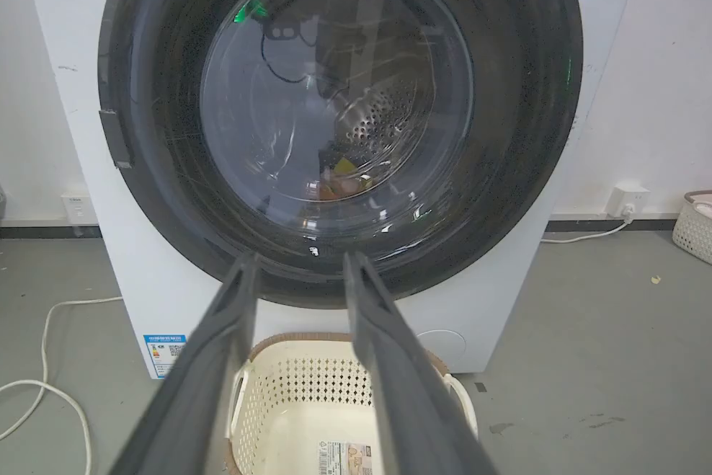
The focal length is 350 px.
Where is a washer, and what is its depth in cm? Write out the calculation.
Pixel: (310, 124)
Opposite edges: (88, 183), (561, 183)
Size in the image = 561 - 88 = 473 px
Actual size ≈ 59.8 cm
Depth = focal length · actual size / size in the image = 350 · 59.8 / 473 = 44.2 cm
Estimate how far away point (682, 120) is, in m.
0.938
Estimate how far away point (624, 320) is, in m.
0.788
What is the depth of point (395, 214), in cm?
46.9
